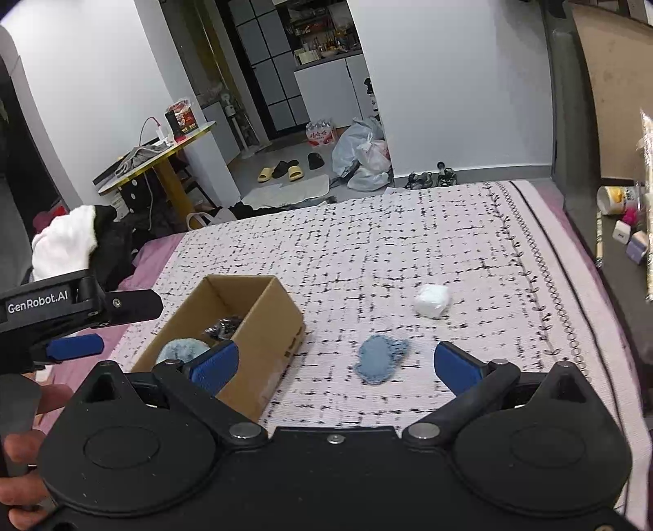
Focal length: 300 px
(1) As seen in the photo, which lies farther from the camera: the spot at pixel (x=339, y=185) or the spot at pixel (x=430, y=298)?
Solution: the spot at pixel (x=339, y=185)
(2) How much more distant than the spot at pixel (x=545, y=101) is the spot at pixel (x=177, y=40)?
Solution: around 4 ft
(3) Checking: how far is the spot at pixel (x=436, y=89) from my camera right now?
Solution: around 4 ft
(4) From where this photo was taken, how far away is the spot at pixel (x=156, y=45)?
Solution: around 4 ft
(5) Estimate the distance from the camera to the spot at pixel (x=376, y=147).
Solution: around 5 ft
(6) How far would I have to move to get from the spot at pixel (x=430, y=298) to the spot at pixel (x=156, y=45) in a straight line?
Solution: around 7 ft
